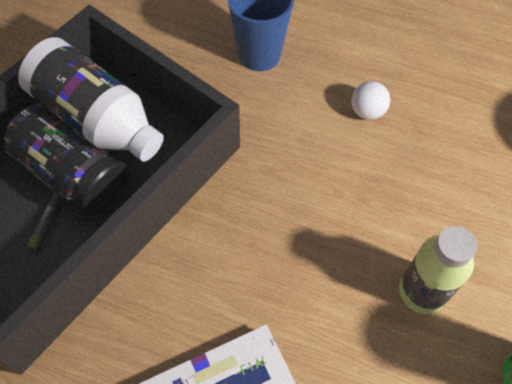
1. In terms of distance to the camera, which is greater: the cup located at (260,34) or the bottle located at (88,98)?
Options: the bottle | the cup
the cup
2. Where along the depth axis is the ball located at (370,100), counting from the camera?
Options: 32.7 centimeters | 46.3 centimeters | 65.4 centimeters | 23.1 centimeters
65.4 centimeters
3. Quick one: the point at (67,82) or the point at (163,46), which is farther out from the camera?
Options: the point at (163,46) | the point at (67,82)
the point at (163,46)
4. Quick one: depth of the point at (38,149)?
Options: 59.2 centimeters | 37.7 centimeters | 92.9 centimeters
59.2 centimeters
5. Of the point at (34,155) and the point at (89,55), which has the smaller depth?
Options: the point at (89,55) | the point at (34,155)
the point at (34,155)
